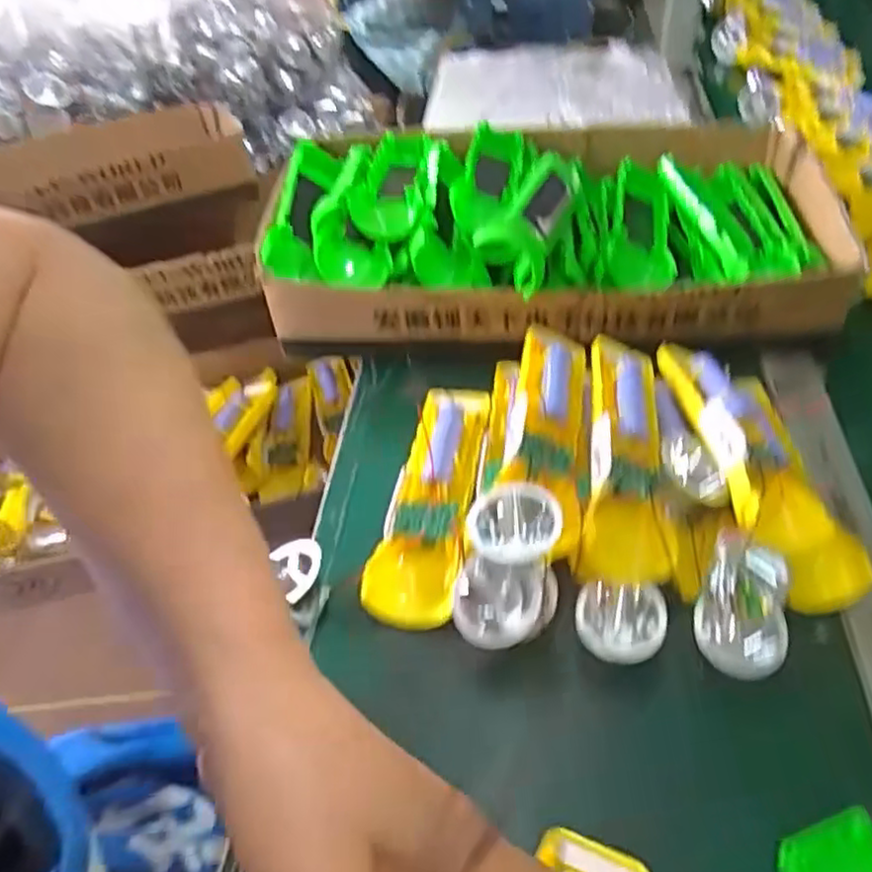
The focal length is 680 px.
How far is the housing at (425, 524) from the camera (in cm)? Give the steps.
Endpoints: (447, 389), (399, 628)
Physical size ~ 14.3 cm
Size in the image = sqrt((447 - 399)**2 + (628 - 389)**2) = 244 px
Distance from the camera = focal length * physical size / size in the image = 680 * 14.3 / 244 = 39.9 cm
